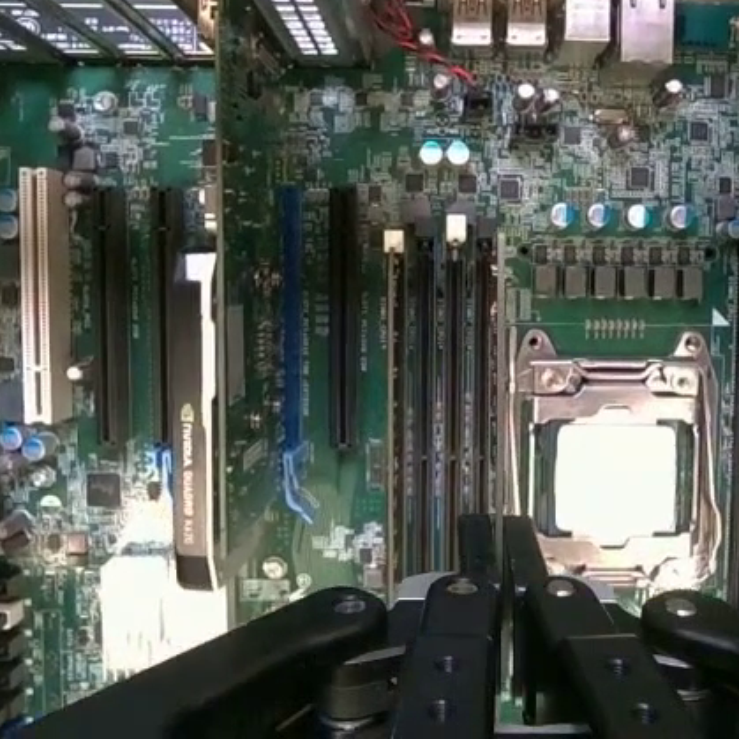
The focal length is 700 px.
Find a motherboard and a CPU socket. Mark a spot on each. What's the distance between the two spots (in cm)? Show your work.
Motherboard: pixel (618, 341), depth ≈ 24.7 cm
CPU socket: pixel (611, 438), depth ≈ 24.4 cm
Offset in the image plane ≈ 3.4 cm
Depth offset = 24.7 - 24.4 = 0.3 cm
Total distance = √(offset in the image plane² + depth offset²) = √(3.4² + 0.3²) = 3.4 cm
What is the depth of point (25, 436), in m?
0.240
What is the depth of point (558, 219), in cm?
23.6
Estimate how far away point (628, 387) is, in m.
0.245
